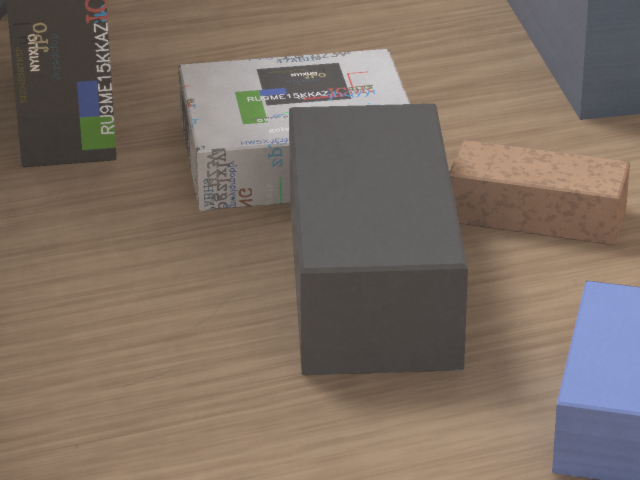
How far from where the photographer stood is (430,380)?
2.322 ft

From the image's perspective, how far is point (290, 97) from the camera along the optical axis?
32.32 inches

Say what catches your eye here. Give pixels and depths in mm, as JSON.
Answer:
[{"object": "box", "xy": [540, 191], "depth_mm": 774}]

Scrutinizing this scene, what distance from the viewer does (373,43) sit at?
91.8 centimetres

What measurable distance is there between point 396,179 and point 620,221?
0.099m

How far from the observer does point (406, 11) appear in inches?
37.17

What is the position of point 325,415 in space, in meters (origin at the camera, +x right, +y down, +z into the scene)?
(0.002, 0.058, 0.692)

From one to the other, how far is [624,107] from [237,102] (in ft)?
0.531

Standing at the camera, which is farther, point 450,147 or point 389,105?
point 450,147

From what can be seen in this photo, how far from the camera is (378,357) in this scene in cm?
70.6

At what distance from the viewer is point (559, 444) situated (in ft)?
2.159

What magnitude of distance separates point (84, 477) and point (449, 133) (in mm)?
253

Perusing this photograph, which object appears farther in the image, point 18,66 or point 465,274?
point 18,66

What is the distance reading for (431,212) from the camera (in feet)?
2.350

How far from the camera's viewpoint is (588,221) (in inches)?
30.51

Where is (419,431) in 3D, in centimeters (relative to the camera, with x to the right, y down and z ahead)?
(3.2, 6.2, 68.4)

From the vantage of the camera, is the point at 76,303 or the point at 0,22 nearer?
the point at 76,303
